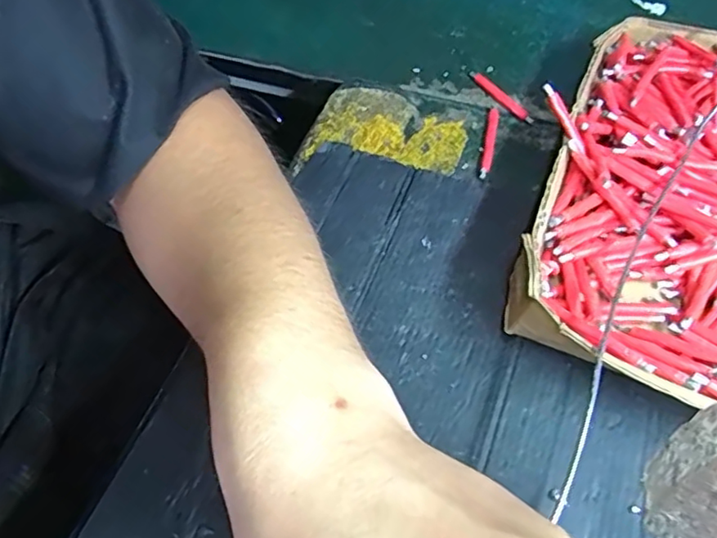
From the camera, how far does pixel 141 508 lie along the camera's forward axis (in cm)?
24.9

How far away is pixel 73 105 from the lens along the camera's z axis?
0.246 m

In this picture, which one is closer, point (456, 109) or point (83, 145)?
point (83, 145)

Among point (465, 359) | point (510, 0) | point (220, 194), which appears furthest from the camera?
point (510, 0)

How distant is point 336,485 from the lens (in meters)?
0.146

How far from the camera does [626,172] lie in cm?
29.2

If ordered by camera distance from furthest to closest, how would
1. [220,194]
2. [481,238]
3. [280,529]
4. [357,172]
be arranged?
[357,172], [481,238], [220,194], [280,529]

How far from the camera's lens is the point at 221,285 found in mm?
203

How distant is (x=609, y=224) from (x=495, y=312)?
0.069 metres

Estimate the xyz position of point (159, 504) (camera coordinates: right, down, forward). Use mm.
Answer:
(-84, 99, 249)

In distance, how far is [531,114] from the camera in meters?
0.368

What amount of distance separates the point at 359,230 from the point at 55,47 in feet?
0.535

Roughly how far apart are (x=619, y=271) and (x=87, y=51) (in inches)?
9.89

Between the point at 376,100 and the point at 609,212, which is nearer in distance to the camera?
the point at 609,212

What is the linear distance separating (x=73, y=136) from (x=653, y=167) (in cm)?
27.0

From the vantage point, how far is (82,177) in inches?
10.81

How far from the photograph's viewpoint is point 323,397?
167 mm

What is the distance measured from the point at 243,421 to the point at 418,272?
16.1 cm

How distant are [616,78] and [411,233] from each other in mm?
143

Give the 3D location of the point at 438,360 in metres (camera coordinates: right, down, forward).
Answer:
(0.038, 0.043, 0.280)

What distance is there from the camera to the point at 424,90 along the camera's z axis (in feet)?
1.273

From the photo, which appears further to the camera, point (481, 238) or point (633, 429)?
point (481, 238)

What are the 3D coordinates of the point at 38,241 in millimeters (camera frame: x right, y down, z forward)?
(-217, -19, 403)
